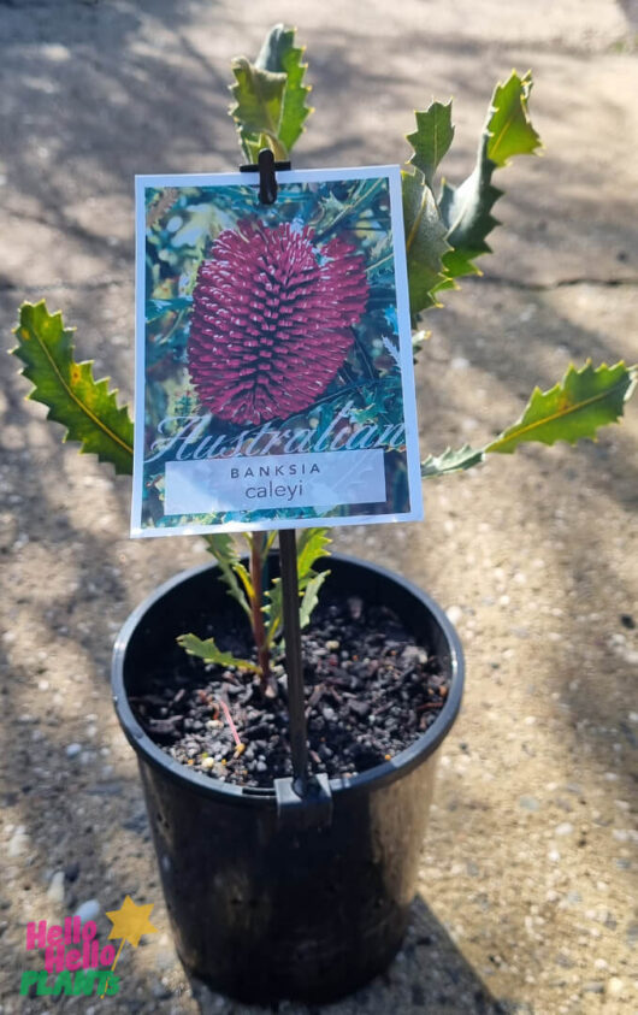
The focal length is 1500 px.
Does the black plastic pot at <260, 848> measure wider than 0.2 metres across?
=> no
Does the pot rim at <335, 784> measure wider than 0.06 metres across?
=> yes
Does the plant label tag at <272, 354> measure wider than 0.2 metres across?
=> no
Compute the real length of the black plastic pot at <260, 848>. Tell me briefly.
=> End to end, the black plastic pot at <260, 848> spans about 0.184 metres.
